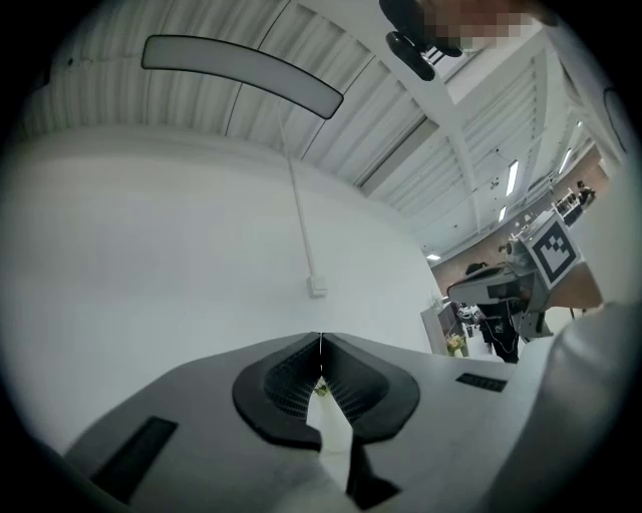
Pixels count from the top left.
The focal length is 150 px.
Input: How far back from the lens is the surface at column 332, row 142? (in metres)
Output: 1.271 metres
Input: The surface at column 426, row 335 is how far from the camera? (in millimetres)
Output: 1095 millimetres
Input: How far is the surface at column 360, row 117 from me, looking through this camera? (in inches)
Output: 42.3 inches
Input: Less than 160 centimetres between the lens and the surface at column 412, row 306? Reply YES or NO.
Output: YES
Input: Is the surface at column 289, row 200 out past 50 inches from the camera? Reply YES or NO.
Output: NO
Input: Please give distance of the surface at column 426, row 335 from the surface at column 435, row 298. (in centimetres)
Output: 46.2 centimetres
